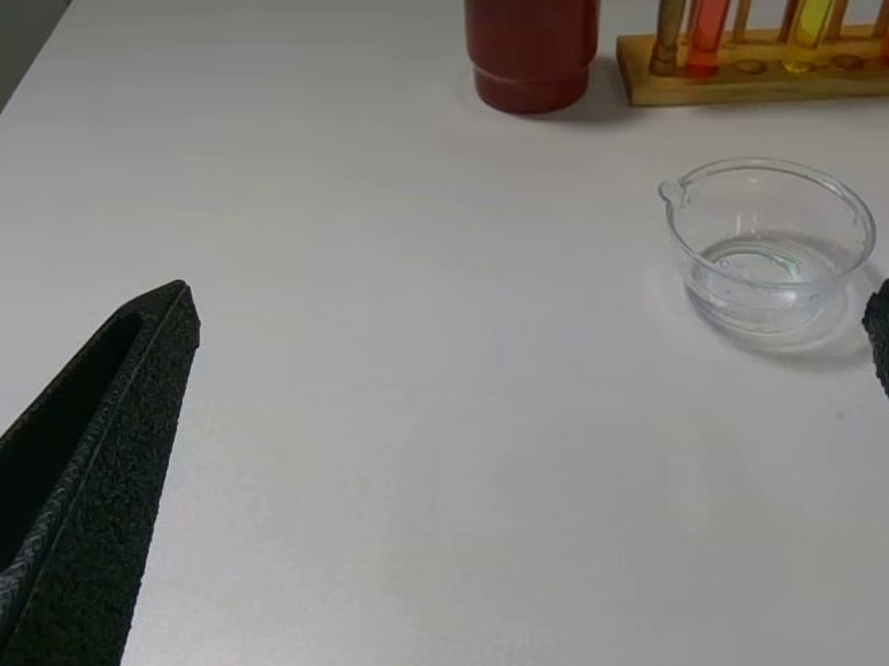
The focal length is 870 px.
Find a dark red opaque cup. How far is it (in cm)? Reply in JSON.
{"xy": [527, 54], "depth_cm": 48.9}
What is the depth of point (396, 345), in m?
0.389
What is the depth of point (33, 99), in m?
0.559
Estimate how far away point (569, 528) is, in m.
0.320
